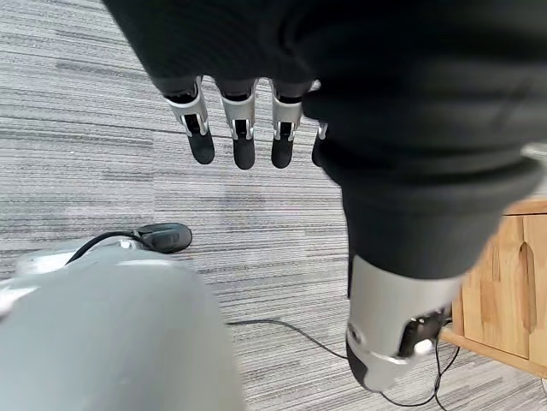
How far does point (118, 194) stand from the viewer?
552mm

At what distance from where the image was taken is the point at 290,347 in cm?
67.6

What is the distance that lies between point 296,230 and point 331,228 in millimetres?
106

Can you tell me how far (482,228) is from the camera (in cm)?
6.0

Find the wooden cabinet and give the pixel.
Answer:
[513, 291]

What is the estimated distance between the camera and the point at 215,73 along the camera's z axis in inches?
3.19

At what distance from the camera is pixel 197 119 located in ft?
0.501

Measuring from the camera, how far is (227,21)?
63 mm

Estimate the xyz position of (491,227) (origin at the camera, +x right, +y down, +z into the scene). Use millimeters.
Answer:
(48, 1, 61)

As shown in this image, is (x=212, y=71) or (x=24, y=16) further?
(x=24, y=16)

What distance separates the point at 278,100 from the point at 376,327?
11.8 cm

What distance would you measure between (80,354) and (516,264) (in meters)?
0.838

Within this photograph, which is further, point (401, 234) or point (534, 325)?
point (534, 325)

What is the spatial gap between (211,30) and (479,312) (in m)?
0.920

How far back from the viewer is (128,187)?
55.7cm

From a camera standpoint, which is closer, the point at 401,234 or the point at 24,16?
the point at 401,234

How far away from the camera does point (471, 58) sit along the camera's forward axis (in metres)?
0.043

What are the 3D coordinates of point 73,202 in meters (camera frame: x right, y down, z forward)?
(-0.407, -0.036, 0.528)
